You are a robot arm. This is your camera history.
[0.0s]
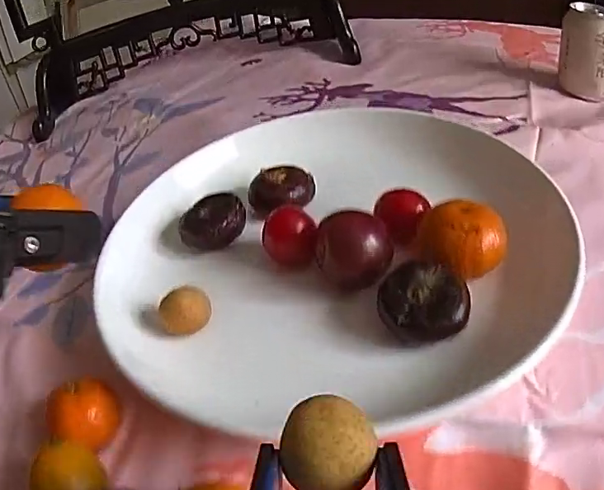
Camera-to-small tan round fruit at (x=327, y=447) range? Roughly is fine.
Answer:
0.11 metres
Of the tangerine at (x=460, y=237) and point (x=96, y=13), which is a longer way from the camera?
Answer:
Point (x=96, y=13)
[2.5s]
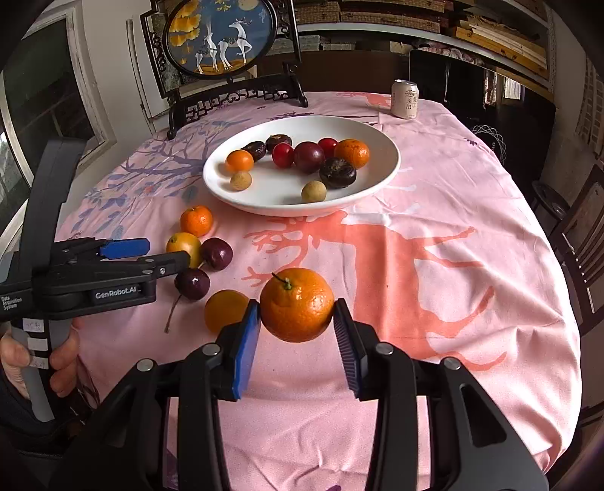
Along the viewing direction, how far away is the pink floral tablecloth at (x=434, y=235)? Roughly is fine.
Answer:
0.20 metres
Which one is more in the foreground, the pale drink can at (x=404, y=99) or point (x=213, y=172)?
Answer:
Point (x=213, y=172)
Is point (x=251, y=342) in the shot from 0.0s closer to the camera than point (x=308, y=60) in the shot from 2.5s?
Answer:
Yes
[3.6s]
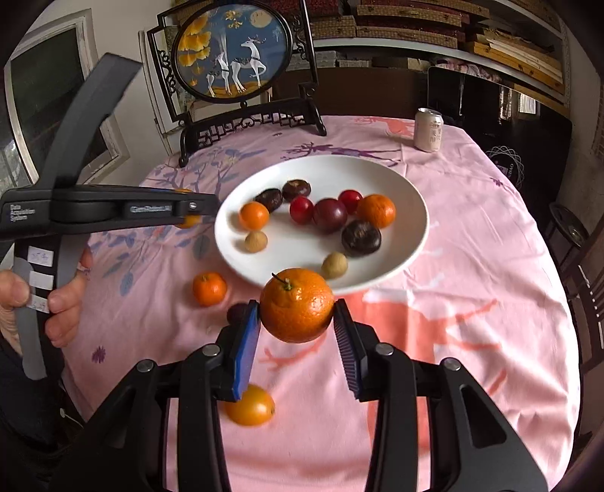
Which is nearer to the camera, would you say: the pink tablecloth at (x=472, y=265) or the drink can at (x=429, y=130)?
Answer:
The pink tablecloth
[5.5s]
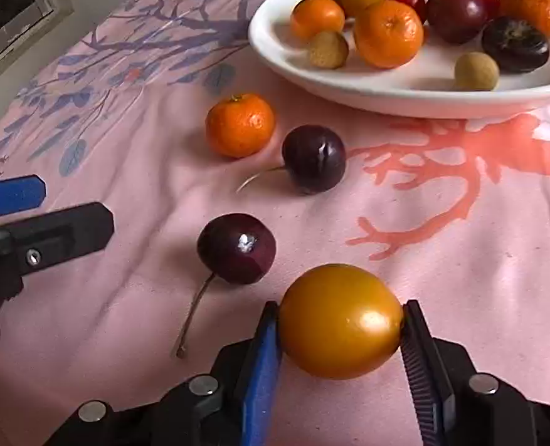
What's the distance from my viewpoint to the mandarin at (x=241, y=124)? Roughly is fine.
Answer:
0.19 metres
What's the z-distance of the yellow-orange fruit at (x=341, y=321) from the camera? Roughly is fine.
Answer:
0.10 metres
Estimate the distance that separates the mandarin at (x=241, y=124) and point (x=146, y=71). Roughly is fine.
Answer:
0.19 metres
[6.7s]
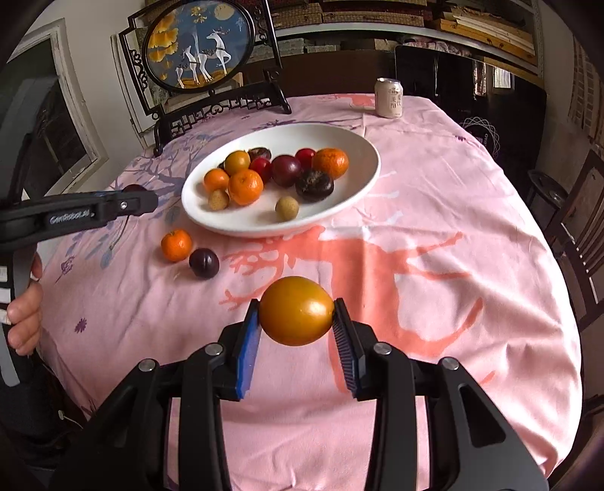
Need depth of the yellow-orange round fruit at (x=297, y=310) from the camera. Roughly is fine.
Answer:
0.10 metres
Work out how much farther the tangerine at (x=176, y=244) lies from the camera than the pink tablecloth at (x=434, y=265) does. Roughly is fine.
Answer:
0.04 metres
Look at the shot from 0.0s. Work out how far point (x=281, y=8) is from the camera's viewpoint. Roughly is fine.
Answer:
0.57 metres
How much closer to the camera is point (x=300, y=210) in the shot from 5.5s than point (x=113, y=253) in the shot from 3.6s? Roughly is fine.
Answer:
0.14 metres
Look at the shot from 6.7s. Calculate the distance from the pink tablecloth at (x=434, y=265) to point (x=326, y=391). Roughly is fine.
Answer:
0.14 metres
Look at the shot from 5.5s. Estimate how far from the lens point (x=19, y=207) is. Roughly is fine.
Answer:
0.18 metres
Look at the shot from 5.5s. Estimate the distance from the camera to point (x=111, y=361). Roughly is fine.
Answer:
0.15 metres
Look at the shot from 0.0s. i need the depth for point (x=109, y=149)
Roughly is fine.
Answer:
0.47 metres
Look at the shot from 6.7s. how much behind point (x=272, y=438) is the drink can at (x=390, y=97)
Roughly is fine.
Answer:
0.29 metres
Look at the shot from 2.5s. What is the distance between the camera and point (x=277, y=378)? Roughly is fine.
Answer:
0.14 metres
